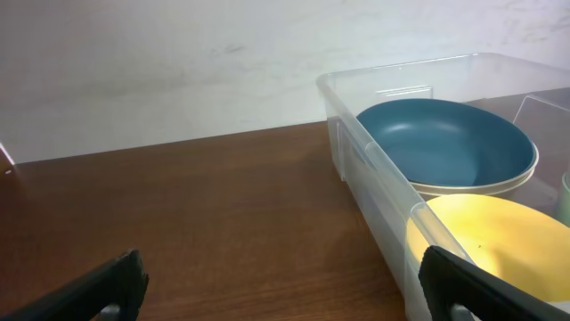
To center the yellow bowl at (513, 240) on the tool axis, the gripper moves 0.198 m to the right and 0.098 m down.
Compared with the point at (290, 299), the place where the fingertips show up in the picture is higher.
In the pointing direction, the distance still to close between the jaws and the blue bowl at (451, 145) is 0.305 m.
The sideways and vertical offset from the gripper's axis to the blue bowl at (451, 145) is 0.236 m to the right and 0.087 m down.
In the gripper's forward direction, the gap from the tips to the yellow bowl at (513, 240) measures 0.122 m.
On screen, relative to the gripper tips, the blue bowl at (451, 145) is higher.
